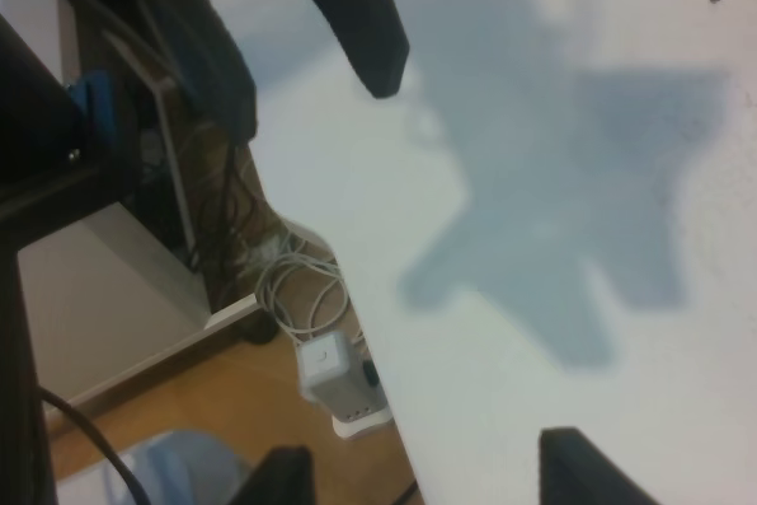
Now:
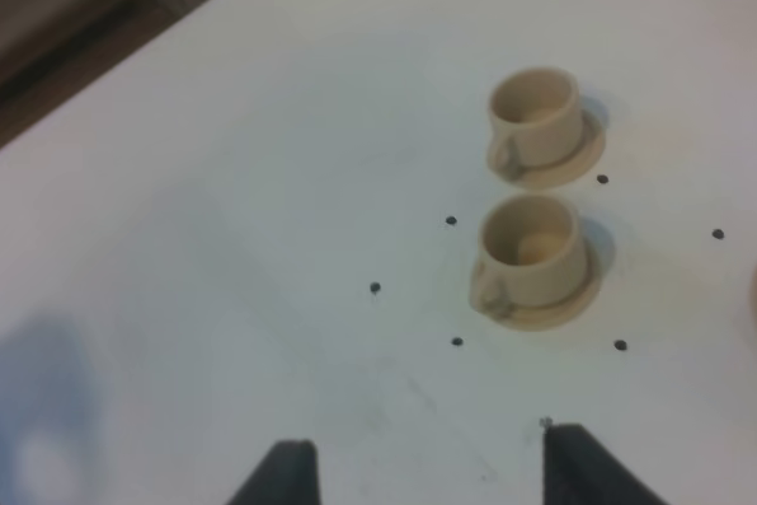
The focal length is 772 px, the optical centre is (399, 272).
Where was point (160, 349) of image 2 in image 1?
[460, 26]
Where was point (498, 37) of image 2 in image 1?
out of view
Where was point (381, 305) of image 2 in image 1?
[746, 16]
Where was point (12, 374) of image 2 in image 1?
[299, 28]
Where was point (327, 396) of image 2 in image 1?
[654, 102]
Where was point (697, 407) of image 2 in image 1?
out of view
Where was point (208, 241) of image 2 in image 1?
out of view
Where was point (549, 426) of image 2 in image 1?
on the gripper
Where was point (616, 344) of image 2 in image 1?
out of view
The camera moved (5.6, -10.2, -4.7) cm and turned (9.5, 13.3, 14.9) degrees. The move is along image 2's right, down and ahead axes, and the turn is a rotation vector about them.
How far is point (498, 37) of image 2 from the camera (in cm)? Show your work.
In image 1: out of view, so can't triangulate
Estimated depth ≈ 57.2 cm
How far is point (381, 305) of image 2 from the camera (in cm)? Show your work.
In image 1: (746, 16)
Lens distortion: small
Without the rotation = (746, 16) rotated by (-9.5, -13.3, -14.9) degrees = (487, 113)
Shift in y = 113 − 305 = -192 px
Pixels from centre = 113 − 272 = -159 px
Depth = (focal length × move down − pixels from centre × move ahead) / shift = (772 × (-10.2) − (-159) × (-4.7)) / (-192) = (-7874.4 − 747.3) / (-192) = -8621.7 / (-192) = 44.9 cm
